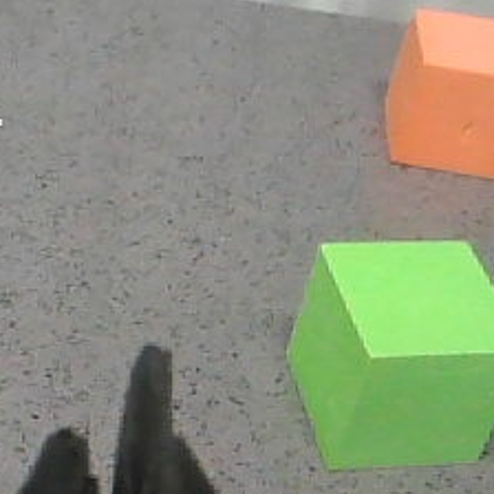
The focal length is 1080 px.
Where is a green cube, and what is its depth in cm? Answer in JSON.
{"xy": [406, 353], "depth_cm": 36.9}
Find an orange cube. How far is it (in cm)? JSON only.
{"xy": [470, 82], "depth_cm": 52.7}
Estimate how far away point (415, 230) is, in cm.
52.4
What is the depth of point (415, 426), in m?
0.395
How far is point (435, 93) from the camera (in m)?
0.535
